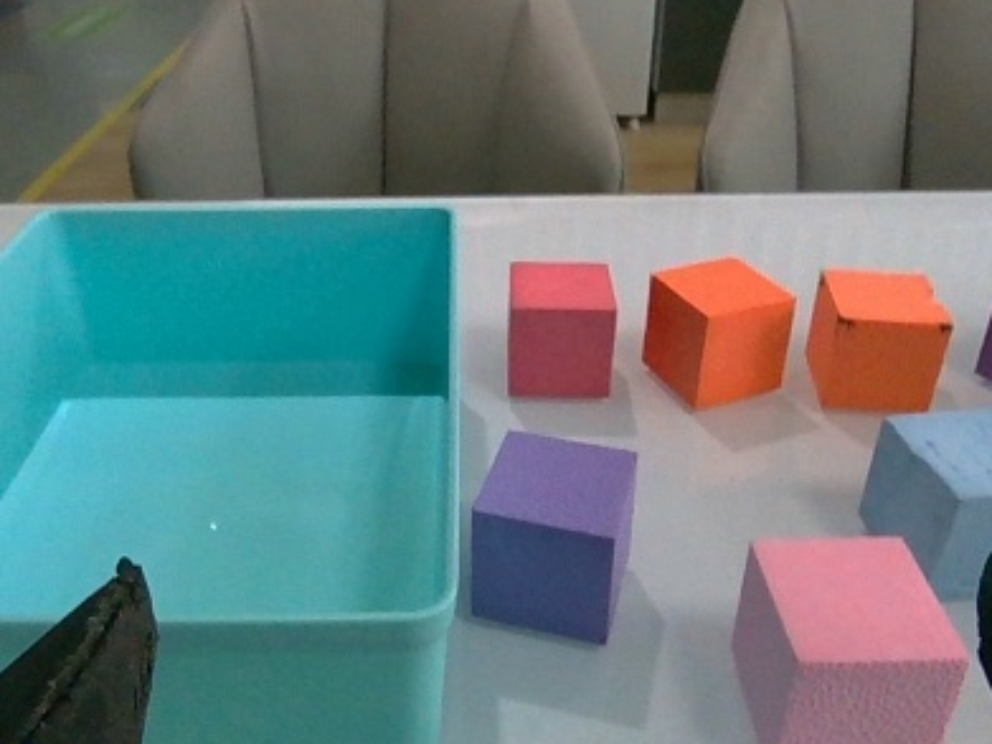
Query: Right or left? Which way must the pink foam cube @ column 848, row 651 be moved for it to appear horizontally centred in the photo?
Result: left
Query: In which vertical direction within the image would the gripper move away from the pink foam cube @ column 848, row 651?
Result: up
